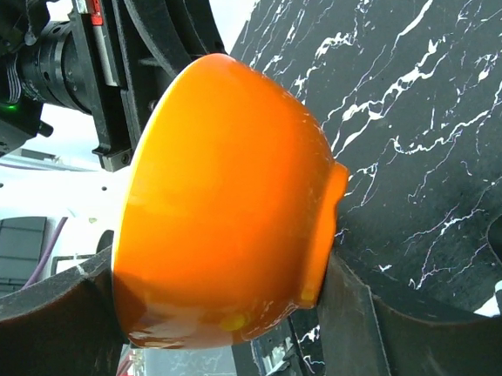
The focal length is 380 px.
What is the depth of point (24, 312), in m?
0.071
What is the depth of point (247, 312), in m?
0.111
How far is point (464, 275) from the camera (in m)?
0.254
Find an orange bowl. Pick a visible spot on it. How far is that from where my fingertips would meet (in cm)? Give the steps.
Where the fingertips would meet: at (227, 241), depth ≈ 14.9 cm
Orange bowl: at (224, 238), depth ≈ 10.2 cm
Ahead = object depth - fingertip depth = 10.2 - 14.9 = -4.7 cm
Right of the fingertips ≈ 0.2 cm
Down from the fingertips ≈ -0.6 cm
Straight-line distance = sqrt(ahead^2 + right^2 + down^2) = sqrt((-4.7)^2 + 0.2^2 + (-0.6)^2) = 4.7 cm
